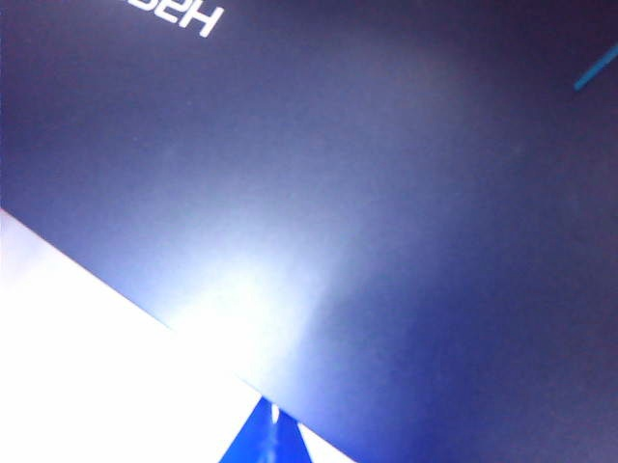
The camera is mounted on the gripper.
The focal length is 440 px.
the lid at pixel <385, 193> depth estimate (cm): 10
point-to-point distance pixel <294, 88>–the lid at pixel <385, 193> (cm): 4
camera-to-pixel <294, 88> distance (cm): 11
